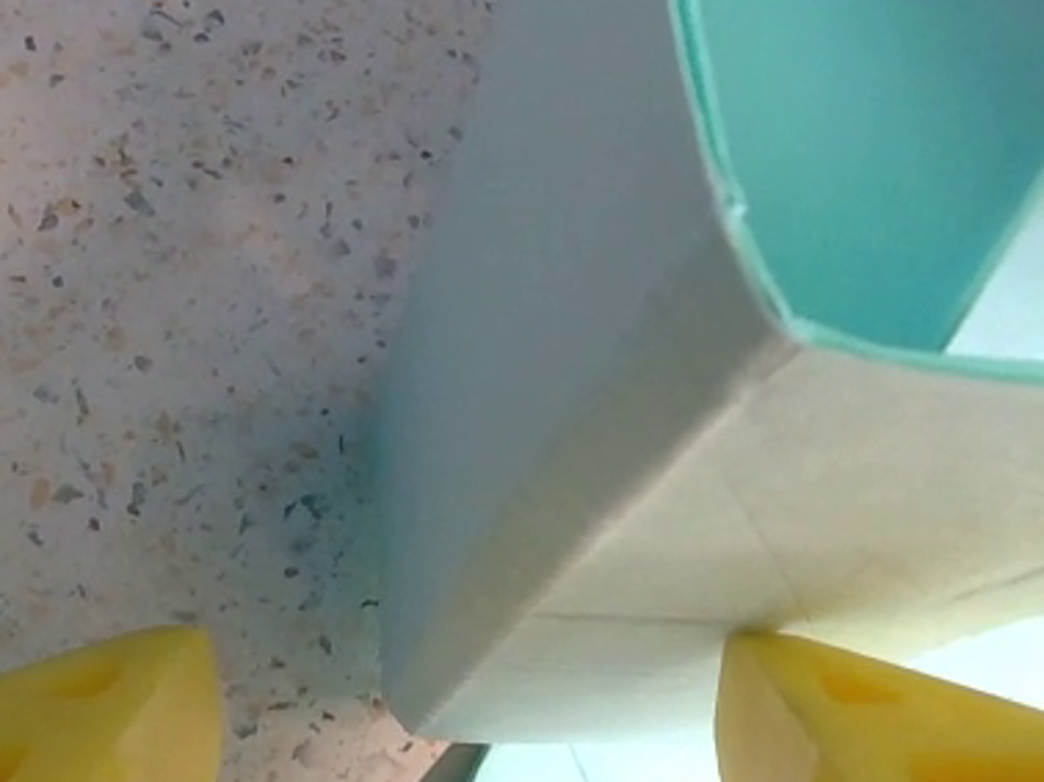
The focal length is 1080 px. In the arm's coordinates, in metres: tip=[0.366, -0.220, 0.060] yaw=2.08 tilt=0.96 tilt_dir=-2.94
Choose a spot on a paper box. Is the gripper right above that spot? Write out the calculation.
Paper box: pixel (915, 17)
Where the gripper would land: (449, 689)
Gap right in the picture ≈ 0.001 m
Gap up in the picture ≈ 0.030 m
Picture right, in the arm's axes = (cos(yaw), sin(yaw)) = (cos(2.08), sin(2.08)) = (-0.487, 0.873)
Picture up, in the arm's axes = (-sin(yaw), cos(yaw)) = (-0.873, -0.487)
Move = gap right * picture right + gap up * picture up = 0.001 * (-0.487, 0.873) + 0.030 * (-0.873, -0.487) = (-0.027, -0.014) m
Goal = tip + move = (0.366, -0.220) + (-0.027, -0.014) = (0.339, -0.234) m
Length of the move = sqrt((-0.027)^2 + (-0.014)^2) = 0.030 m
Lined up (within 0.02 m)? 0.030 >= 0.02, so no
